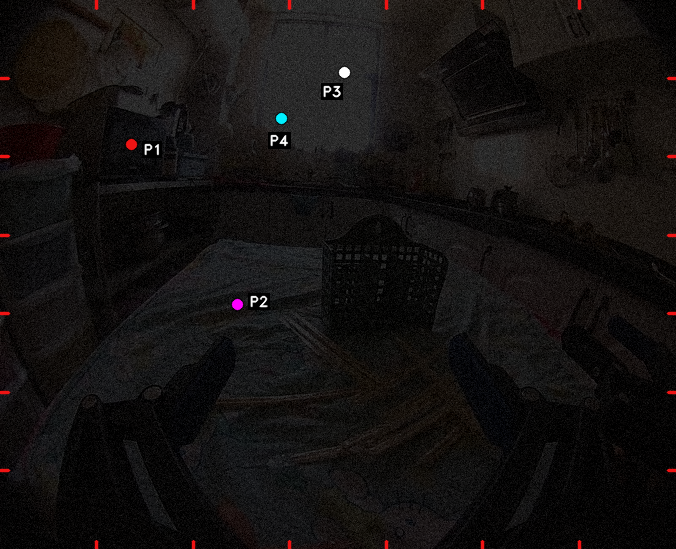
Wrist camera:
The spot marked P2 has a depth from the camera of 41 cm.
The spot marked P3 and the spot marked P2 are 262 cm apart.
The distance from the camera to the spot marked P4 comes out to 213 cm.
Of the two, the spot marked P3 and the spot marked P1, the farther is the spot marked P3.
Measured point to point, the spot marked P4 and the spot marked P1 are 176 cm apart.
